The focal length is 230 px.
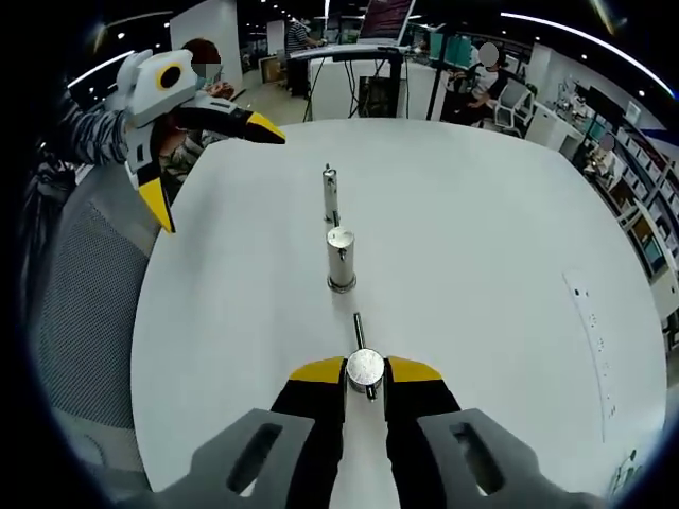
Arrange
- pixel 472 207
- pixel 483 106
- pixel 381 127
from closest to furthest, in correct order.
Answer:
pixel 472 207 < pixel 381 127 < pixel 483 106

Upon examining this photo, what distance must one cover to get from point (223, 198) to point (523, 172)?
57.6 cm

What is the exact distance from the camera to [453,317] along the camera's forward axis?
18.9 centimetres

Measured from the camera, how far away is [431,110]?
1.46 m

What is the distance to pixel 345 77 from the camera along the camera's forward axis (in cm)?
136.6

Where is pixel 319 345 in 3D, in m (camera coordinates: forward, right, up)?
(0.175, -0.027, -0.071)

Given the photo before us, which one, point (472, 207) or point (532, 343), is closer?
point (532, 343)

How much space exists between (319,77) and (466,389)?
201.6 cm

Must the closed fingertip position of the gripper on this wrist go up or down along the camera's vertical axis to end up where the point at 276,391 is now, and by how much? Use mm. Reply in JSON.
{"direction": "down", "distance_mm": 44}

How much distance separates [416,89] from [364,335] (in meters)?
2.08

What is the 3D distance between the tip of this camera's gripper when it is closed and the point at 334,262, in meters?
0.08

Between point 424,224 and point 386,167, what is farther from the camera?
point 386,167

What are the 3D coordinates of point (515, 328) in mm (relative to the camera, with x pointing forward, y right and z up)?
(180, 167, -71)

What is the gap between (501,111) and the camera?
1581mm

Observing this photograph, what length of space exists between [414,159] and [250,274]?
0.30 meters

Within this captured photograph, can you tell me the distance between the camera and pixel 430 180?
0.30m

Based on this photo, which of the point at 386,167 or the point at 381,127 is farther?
the point at 381,127

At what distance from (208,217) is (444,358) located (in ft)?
1.05

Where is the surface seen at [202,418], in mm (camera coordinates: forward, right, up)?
(125, -132, -139)

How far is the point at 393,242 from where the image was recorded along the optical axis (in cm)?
23.6

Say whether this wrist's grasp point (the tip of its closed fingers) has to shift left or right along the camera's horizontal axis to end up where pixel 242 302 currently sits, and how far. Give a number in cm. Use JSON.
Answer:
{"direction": "left", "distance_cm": 10.9}

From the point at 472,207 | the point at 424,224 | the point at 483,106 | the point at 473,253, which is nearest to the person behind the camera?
the point at 473,253

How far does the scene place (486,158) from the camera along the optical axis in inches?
14.54

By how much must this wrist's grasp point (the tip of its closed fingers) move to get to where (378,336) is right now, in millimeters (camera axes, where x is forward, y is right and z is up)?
(54, 17, -3)

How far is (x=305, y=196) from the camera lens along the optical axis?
27.4cm

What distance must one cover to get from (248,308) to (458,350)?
0.19m

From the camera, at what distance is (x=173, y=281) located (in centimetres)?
20.0
